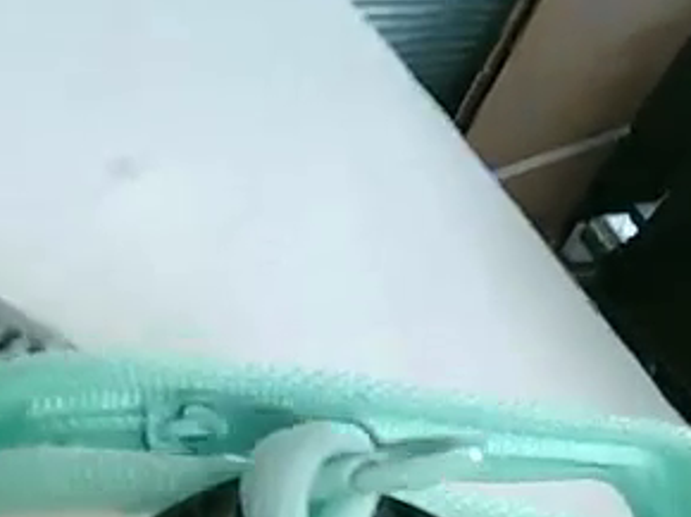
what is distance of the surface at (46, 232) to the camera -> ~42.2 centimeters
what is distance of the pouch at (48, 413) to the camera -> ~15.2 centimeters
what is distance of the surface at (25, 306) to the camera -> ~39.4 centimeters
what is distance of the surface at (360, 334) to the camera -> ~46.6 centimeters
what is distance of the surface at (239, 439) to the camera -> ~14.6 centimeters
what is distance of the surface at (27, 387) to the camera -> ~15.3 centimeters
